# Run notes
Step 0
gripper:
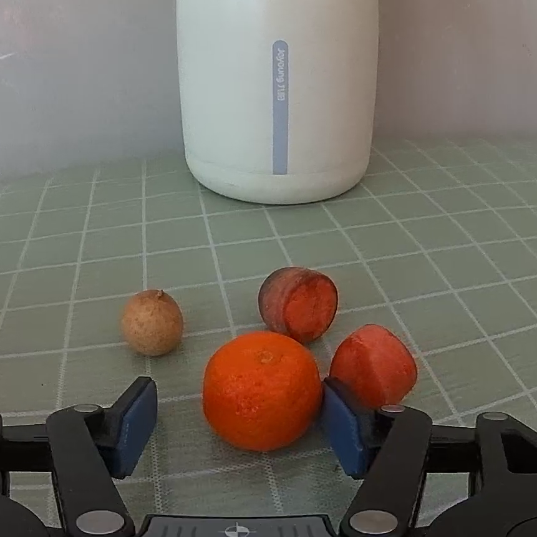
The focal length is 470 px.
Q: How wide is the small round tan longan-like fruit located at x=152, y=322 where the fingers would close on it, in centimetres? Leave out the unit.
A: 2.6
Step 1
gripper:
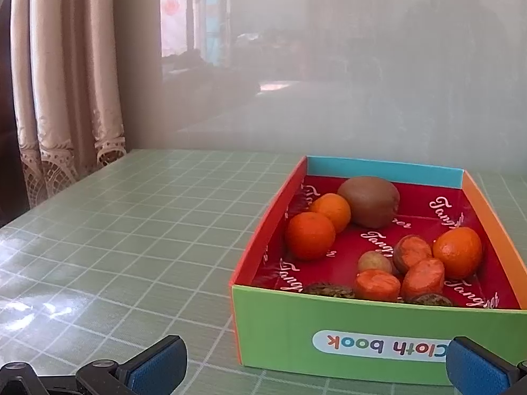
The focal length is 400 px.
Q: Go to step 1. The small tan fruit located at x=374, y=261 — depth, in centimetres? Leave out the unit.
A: 28.8
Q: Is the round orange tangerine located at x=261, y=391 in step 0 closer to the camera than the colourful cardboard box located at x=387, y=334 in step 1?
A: yes
